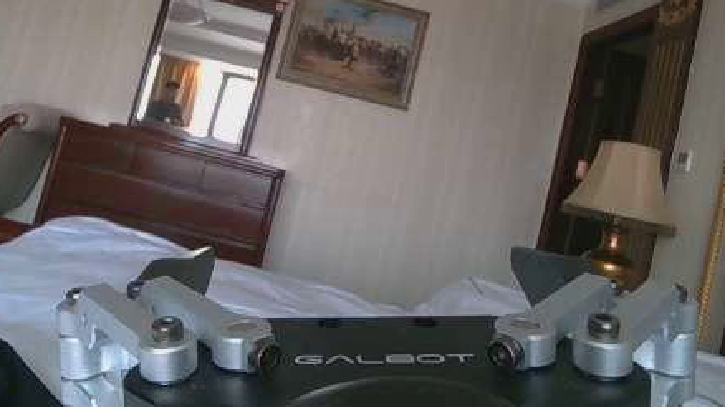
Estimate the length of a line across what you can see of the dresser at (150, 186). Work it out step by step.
Actual size ≈ 109.8 cm
Opposite edges: (50, 166), (274, 211)
Size in pixels = √((274 − 50)² + (211 − 166)²) = 228 px
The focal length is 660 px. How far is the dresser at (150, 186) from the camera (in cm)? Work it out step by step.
Depth = focal length × actual size ÷ size in pixels = 660 × 109.8 ÷ 228 = 317.8 cm
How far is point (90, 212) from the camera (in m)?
3.143
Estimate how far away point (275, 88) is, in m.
3.663
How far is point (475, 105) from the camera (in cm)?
372.3
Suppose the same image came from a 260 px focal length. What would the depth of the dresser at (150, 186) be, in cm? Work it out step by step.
Depth = focal length × actual size ÷ size in pixels = 260 × 109.8 ÷ 228 = 125.2 cm
